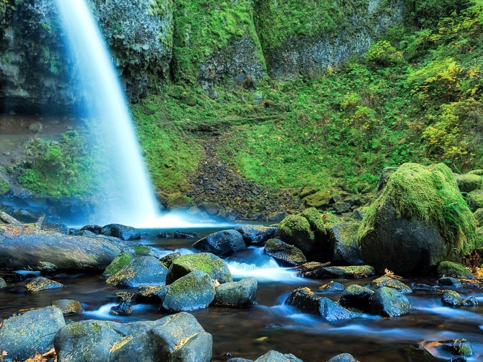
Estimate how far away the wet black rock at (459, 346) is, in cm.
376.0
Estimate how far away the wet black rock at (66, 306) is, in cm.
496.1
